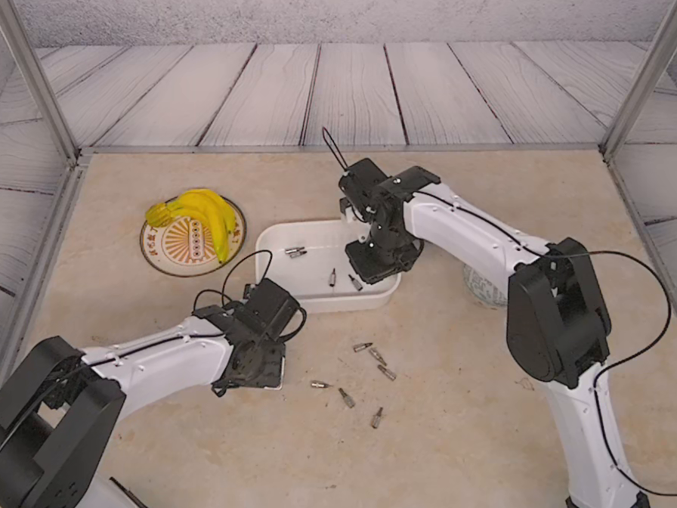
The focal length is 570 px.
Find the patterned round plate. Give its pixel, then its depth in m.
(183, 247), 1.064 m
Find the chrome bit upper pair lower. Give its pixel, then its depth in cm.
(389, 373), 90.3 cm
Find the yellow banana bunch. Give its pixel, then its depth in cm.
(219, 217), 103.3 cm
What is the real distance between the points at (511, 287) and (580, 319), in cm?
8.8
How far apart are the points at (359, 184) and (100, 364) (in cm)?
43.8
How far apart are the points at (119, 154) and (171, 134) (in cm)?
11.8
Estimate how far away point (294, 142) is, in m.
1.261
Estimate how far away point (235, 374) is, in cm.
66.6
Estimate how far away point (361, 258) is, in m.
0.874
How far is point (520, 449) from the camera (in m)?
0.834
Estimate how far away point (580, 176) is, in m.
1.191
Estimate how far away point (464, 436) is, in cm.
85.1
